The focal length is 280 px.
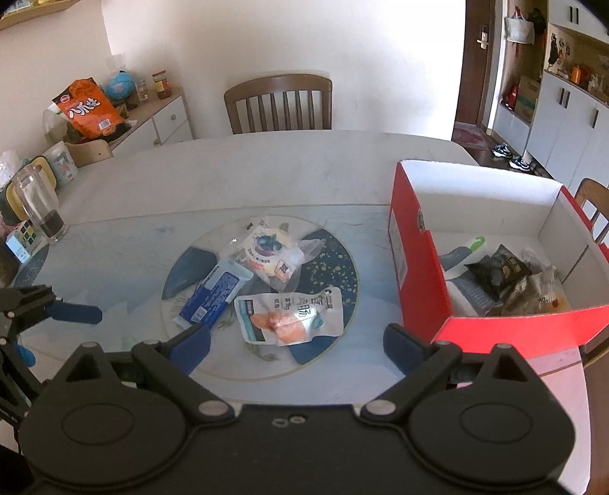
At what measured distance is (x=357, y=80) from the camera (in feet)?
3.181

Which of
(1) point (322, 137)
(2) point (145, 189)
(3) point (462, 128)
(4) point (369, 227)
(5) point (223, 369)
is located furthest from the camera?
(3) point (462, 128)

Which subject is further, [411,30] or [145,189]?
[411,30]

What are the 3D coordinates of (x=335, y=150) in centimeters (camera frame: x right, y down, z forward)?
(7.2, -21.5, 51.6)

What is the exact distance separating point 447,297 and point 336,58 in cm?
110.7

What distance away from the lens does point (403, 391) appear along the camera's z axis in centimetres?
6.2

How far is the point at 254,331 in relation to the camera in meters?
0.268

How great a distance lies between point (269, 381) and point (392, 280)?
0.571 feet

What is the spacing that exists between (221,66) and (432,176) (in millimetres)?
1065

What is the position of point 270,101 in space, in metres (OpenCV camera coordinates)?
(-0.115, -0.652, 1.023)

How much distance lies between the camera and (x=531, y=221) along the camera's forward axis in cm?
30.9

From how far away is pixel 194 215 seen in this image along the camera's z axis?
1.374 ft

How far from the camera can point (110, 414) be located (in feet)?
0.144

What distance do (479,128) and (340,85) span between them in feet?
6.892

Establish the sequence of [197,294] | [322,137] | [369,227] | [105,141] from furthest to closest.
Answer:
[105,141], [322,137], [369,227], [197,294]

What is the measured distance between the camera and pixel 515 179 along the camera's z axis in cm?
27.6

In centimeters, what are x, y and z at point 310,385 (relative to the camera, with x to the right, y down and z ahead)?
(1.1, 11.1, 24.1)

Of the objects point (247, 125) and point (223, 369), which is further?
point (247, 125)

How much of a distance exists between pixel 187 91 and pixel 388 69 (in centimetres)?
85.2

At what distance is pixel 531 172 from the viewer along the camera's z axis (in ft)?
5.359

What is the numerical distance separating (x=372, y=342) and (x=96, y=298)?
35.8 centimetres

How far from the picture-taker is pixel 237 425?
4.9cm

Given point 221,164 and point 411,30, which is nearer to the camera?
point 221,164
